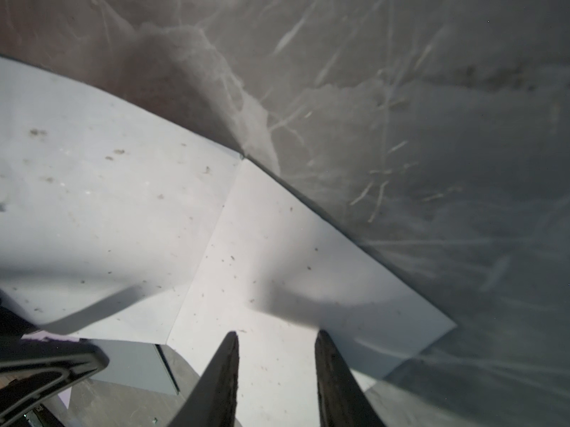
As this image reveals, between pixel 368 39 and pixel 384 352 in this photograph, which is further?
pixel 384 352

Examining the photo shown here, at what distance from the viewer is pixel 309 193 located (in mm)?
85

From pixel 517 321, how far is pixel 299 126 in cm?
8.2

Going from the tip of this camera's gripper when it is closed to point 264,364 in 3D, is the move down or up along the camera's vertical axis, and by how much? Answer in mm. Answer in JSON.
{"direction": "down", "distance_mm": 20}

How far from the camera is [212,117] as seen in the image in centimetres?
9.3

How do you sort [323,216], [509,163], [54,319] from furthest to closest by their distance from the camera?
[54,319] > [323,216] > [509,163]

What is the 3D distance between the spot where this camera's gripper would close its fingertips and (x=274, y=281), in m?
0.023

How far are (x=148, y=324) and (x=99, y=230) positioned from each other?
0.063 meters

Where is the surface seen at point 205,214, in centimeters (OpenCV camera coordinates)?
(-3.6, 0.0, 10.6)

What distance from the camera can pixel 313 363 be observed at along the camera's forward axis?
10.5cm

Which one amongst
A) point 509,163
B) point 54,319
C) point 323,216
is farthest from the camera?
point 54,319

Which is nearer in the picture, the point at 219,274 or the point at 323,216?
the point at 323,216

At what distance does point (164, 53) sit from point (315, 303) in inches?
4.40

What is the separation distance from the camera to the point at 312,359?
10.4 centimetres

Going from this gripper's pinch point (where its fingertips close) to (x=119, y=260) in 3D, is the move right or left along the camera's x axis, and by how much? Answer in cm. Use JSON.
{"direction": "left", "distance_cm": 7.0}

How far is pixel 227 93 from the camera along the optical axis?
87mm

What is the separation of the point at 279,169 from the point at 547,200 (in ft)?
0.234

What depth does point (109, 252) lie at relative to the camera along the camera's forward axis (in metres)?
0.100

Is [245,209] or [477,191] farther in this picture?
[245,209]

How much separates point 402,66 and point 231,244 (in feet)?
0.280

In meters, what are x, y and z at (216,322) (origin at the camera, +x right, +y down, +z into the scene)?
(-0.036, 0.053, 0.126)

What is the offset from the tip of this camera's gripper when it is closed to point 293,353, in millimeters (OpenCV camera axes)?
(6, 9, 12)

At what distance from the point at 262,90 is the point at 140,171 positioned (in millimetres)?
56

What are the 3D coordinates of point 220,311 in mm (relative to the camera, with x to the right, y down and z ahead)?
(-33, 46, 122)

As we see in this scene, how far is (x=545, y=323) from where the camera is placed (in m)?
0.066

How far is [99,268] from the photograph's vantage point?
0.101m

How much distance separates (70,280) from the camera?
0.099 m
